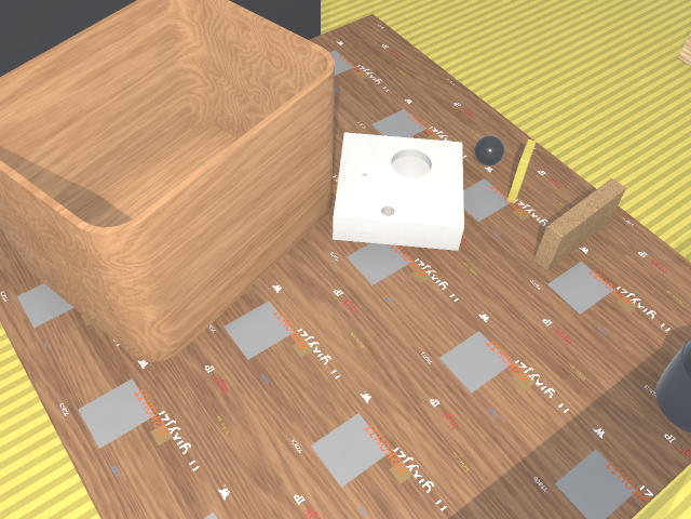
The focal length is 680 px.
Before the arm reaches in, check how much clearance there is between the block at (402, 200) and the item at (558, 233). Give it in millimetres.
90
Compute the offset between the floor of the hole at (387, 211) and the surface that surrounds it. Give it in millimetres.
15
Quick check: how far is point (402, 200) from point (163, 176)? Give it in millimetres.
308
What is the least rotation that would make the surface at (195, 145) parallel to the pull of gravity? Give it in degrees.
90
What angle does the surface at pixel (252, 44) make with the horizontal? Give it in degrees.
90
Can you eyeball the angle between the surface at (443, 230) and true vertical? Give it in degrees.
1
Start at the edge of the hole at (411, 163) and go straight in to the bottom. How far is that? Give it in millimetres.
12
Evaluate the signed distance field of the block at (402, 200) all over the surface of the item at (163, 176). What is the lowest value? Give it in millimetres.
7
